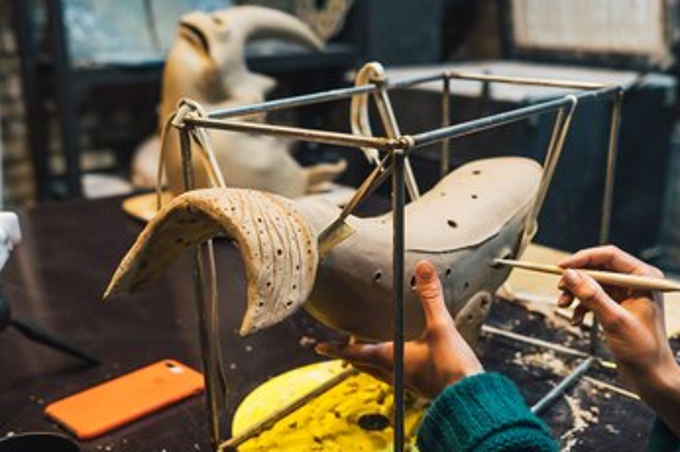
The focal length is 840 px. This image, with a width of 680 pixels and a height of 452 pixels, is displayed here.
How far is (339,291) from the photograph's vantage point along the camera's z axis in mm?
684

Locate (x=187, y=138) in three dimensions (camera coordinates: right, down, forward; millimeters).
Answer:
(-123, -70, 695)

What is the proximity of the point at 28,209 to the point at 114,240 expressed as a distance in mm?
301

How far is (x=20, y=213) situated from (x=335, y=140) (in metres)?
1.16

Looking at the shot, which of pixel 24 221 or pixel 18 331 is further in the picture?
pixel 24 221

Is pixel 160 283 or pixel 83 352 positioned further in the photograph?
pixel 160 283

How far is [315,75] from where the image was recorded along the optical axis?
10.6 feet

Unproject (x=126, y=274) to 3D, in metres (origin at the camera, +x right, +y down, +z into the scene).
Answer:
(-0.16, 0.04, 0.64)

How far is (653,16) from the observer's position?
255 cm

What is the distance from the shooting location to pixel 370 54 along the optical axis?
10.0ft

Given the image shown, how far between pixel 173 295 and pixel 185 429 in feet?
1.31

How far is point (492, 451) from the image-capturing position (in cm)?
59

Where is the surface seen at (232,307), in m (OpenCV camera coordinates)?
(-0.14, 0.11, 1.12)

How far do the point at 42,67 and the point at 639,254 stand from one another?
6.47 feet

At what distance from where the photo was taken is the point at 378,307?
2.25 ft

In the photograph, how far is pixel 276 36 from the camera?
5.37ft

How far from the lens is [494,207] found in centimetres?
77

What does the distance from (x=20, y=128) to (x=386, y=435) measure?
2402 millimetres

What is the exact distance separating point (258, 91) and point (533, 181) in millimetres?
831

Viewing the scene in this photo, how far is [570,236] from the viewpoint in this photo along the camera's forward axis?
2370 millimetres

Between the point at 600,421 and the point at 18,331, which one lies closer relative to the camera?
the point at 600,421

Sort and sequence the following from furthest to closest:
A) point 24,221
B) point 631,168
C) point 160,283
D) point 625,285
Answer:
1. point 631,168
2. point 24,221
3. point 160,283
4. point 625,285

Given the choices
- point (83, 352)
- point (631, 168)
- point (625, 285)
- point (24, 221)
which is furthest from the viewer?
point (631, 168)
